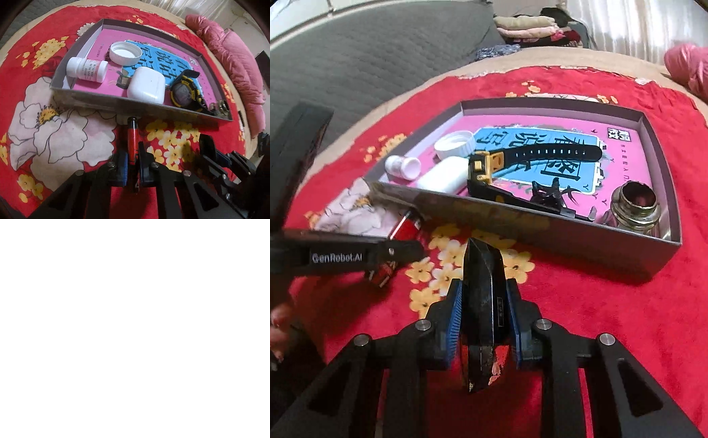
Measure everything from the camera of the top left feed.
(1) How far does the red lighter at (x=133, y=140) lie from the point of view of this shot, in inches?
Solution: 3.9 in
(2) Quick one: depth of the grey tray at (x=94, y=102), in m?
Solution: 0.092 m
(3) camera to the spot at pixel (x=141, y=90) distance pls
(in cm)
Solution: 10.7 cm
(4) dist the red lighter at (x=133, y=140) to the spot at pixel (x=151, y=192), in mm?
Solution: 68 mm
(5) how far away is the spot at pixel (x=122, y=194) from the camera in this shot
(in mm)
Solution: 86 mm
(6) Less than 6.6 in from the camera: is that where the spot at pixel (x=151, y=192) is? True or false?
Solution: true
